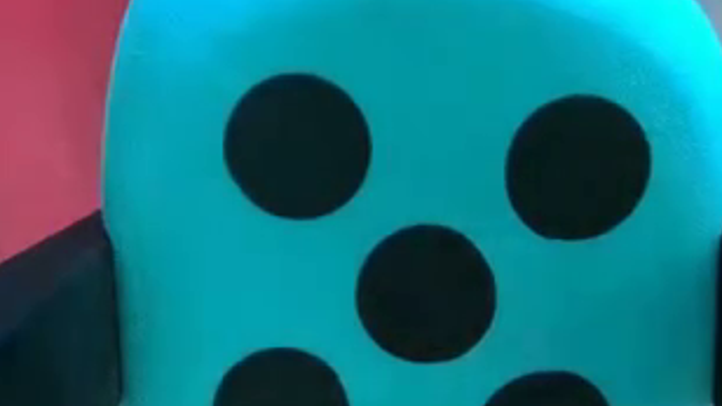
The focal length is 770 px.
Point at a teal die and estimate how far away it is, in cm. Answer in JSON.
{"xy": [425, 127], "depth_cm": 8.7}
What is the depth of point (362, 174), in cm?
8.7
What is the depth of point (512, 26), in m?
0.09
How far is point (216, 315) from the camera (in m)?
0.09
